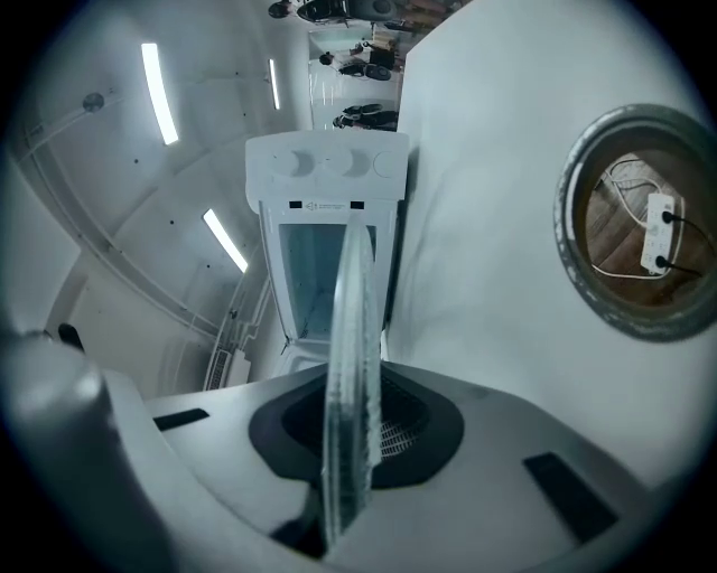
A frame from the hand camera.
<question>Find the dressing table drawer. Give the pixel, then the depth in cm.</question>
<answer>I don't see the dressing table drawer anywhere in the frame.</answer>
<question>Point to the microwave, then give the depth in cm.</question>
<answer>329,236, 52.0 cm</answer>
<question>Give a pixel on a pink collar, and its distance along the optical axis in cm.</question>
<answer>This image doesn't seem to have a pink collar in it.</answer>
<question>Calculate the distance from the spot at 318,161 to the spot at 355,144. [cm]</question>
<answer>About 5.3 cm.</answer>
